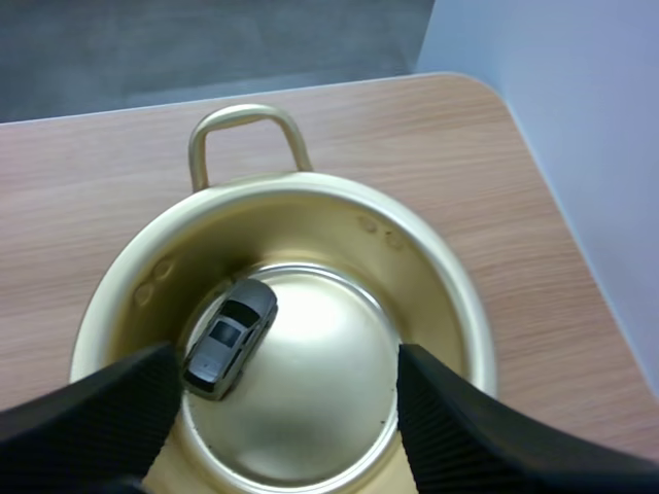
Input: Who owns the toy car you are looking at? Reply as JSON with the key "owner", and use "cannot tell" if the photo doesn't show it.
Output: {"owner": "cannot tell"}
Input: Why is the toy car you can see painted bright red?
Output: The toy car isn't bright red; it is grey.
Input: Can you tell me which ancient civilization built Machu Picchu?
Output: The Inca
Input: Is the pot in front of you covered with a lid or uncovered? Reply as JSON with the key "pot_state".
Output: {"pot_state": "uncovered"}
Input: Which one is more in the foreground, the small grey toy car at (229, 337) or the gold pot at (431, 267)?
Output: The gold pot is nearer.
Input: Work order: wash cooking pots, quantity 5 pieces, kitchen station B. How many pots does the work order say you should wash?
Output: 5 pieces
